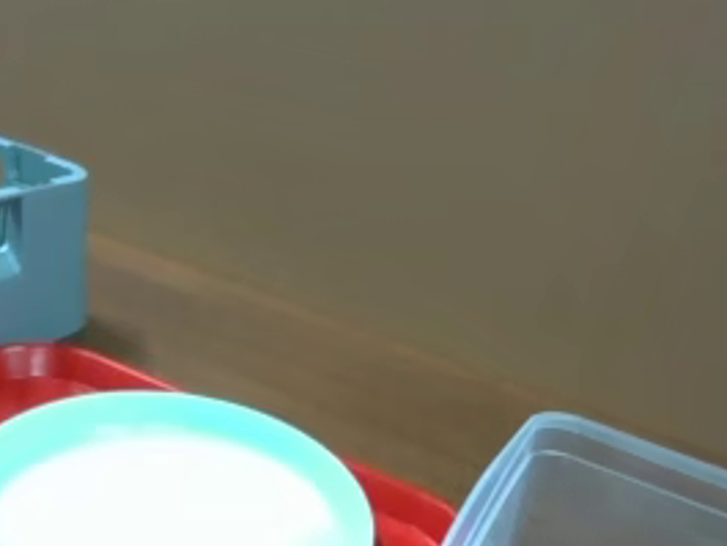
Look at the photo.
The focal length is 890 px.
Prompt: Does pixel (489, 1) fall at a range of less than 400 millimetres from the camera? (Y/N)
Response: N

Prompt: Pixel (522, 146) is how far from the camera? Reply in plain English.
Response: 583 millimetres from the camera.

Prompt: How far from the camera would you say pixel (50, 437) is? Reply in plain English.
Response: Roughly 425 millimetres from the viewpoint.

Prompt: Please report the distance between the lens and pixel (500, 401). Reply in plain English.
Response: 596 millimetres from the camera.

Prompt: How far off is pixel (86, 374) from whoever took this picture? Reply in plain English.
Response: Estimated at 504 millimetres.

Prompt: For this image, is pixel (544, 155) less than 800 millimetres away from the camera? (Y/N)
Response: Y

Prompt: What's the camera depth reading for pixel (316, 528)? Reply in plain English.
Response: Close to 408 millimetres.

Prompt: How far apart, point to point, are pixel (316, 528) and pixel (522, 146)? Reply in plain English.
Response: About 293 millimetres apart.

